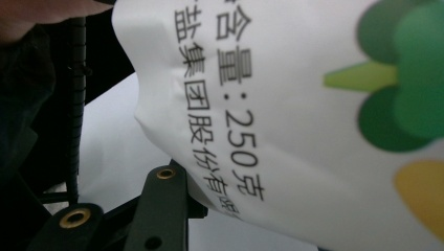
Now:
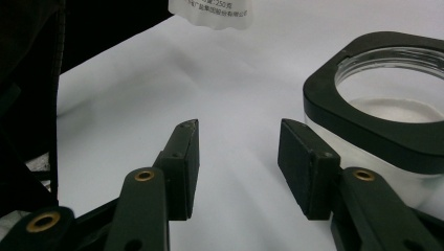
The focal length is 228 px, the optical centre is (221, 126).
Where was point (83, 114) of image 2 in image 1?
[107, 160]
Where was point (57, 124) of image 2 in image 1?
[78, 173]
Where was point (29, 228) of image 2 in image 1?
on the gripper
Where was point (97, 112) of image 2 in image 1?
[124, 157]
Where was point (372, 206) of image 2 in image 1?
on the gripper
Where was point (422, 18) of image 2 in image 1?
out of view
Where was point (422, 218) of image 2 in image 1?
on the gripper
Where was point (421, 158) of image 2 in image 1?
on the gripper
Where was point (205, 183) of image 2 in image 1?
out of view
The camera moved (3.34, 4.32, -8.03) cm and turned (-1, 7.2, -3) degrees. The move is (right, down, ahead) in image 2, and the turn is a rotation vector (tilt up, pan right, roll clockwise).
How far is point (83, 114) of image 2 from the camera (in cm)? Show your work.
Match in image 1: (107, 160)
Lens distortion: small
Corrected for the turn = (107, 160) rotated by (1, -7.2, 3) degrees = (67, 151)
Parallax in y = 151 - 114 = 37 px
Pixels from centre = 151 - 126 = 25 px
Depth = (focal length * move down - pixels from centre * move ahead) / parallax = (228 * 4.32 - 25 * (-8.03)) / 37 = (984.96 - (-200.75)) / 37 = 1185.71 / 37 = 32.0 cm
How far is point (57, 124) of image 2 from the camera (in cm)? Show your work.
Match in image 1: (78, 173)
Lens distortion: small
Corrected for the turn = (78, 173) rotated by (1, -7.2, 3) degrees = (33, 164)
Parallax in y = 164 - 124 = 40 px
Pixels from centre = 164 - 126 = 38 px
Depth = (focal length * move down - pixels from centre * move ahead) / parallax = (228 * 4.32 - 38 * (-8.03)) / 40 = (984.96 - (-305.14)) / 40 = 1290.1 / 40 = 32.3 cm
